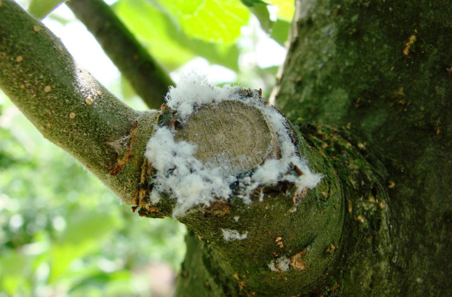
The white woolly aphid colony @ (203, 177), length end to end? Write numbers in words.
three centimetres
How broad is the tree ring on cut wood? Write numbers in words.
two centimetres
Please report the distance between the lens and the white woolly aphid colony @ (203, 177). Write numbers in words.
seven centimetres
